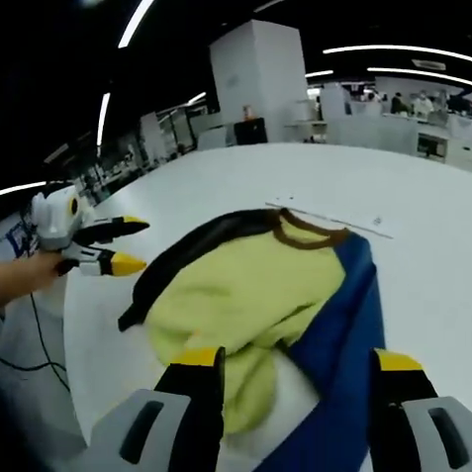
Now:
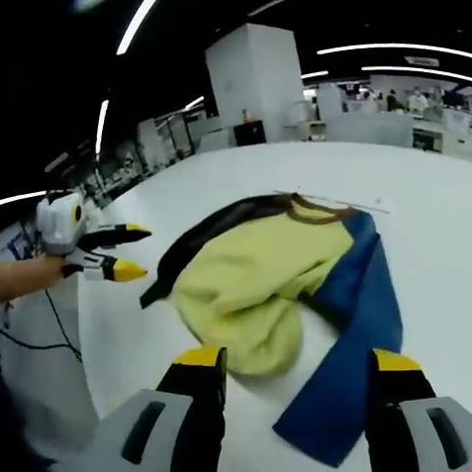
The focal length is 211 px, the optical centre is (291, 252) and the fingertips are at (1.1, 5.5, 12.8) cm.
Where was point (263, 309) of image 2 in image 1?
[235, 360]
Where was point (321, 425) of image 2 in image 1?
out of view
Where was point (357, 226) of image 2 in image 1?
[351, 254]
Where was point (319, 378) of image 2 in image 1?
[294, 440]
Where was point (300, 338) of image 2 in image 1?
[275, 394]
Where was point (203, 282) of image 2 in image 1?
[178, 316]
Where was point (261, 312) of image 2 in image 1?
[233, 364]
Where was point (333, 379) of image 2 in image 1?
[310, 444]
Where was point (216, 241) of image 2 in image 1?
[192, 267]
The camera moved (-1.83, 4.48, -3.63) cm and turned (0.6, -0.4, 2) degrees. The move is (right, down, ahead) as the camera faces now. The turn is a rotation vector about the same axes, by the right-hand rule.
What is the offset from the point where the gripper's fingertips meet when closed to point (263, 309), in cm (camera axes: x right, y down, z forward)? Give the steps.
Match in image 1: (235, 360)
Lens distortion: too large to triangulate
Depth ≈ 21.0 cm
Right of the camera = (x − centre x) × depth ÷ focal length = (263 − 291) × 21.0 ÷ 211 = -2.8 cm
Down from the camera = (y − centre y) × depth ÷ focal length = (309 − 252) × 21.0 ÷ 211 = 5.7 cm
Offset = (right, down, depth) − fingertips = (-2.8, 5.7, 21.0) − (1.1, 5.5, 12.8) = (-3.9, 0.2, 8.2) cm
If I closed now, would that point be between the fingertips? no
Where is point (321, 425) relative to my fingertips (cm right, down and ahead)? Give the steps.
Match in image 1: out of view, so can't triangulate
Depth ≈ 12.0 cm
Right of the camera ≈ 2.3 cm
Down from the camera ≈ 13.2 cm
Offset = (right, down, depth) − fingertips = (2.3, 13.2, 12.0) − (1.1, 5.5, 12.8) = (1.2, 7.7, -0.8) cm
If I closed now, would that point be between the fingertips? no
